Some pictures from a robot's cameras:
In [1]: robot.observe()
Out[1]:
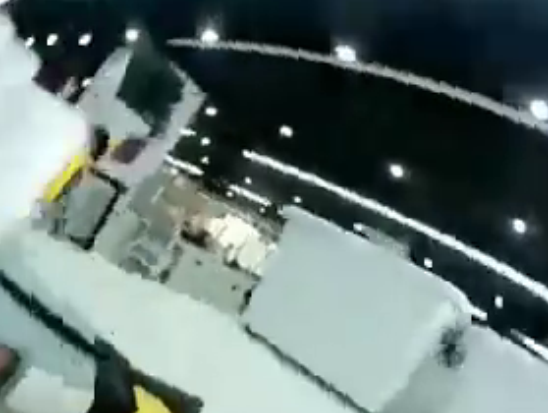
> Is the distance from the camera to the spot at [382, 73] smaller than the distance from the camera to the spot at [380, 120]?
yep
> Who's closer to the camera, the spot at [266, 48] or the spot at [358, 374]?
spot at [358, 374]
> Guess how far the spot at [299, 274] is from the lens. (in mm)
830
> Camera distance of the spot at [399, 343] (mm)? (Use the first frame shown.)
689
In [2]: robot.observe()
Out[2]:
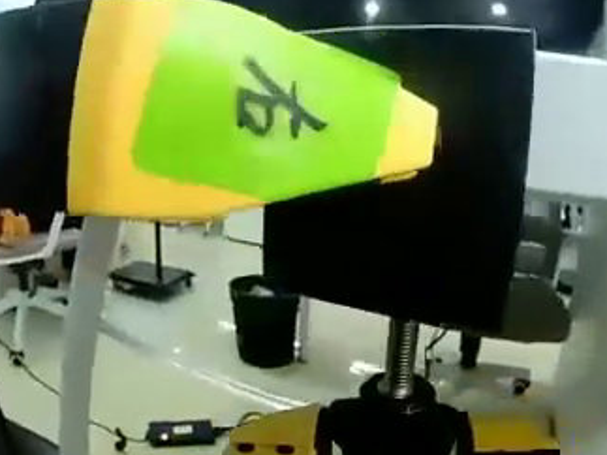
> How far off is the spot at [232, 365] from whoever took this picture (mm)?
1403
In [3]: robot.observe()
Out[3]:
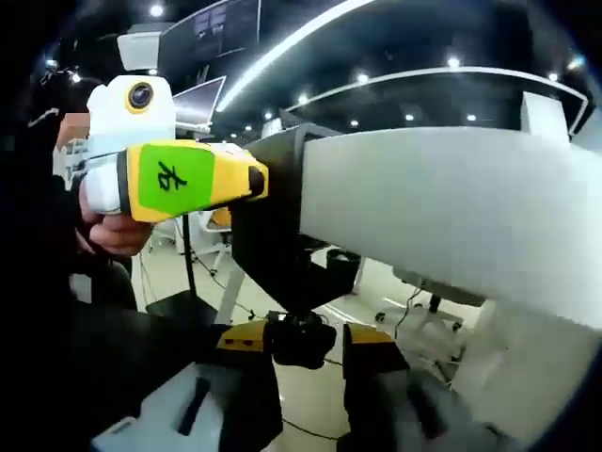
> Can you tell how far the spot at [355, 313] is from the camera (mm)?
1175
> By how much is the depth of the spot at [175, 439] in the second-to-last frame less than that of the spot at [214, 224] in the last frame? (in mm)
547
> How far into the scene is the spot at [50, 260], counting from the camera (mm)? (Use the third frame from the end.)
451
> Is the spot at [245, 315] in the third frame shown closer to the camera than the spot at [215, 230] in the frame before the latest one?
yep
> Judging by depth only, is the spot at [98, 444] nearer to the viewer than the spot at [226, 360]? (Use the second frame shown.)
yep
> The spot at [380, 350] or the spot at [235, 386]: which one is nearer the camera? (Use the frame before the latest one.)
spot at [235, 386]
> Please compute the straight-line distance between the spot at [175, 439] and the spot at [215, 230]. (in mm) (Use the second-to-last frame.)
2838
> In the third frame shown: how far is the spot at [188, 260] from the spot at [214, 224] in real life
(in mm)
705
